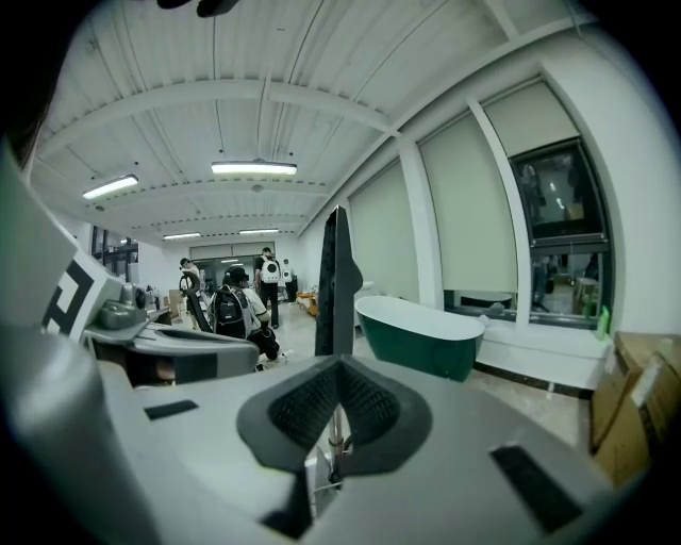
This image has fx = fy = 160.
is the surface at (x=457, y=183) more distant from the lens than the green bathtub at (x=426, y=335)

Yes

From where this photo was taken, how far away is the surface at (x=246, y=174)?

2.22 metres

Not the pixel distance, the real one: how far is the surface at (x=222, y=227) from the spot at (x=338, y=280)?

5.14 metres

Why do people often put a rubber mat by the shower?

It helps stop people from slipping on a wet floor.

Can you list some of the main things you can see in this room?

Bathtub, people with backpacks, cardboard box, ceiling lights, windows, blinds

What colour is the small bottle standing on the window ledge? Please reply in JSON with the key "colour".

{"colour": "green"}

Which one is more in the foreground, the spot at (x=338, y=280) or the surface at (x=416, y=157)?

The spot at (x=338, y=280)

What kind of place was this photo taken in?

It is a large indoor room with a white ceiling, strip lights and tall windows along one side.

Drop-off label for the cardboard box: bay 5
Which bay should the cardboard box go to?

Bay 5

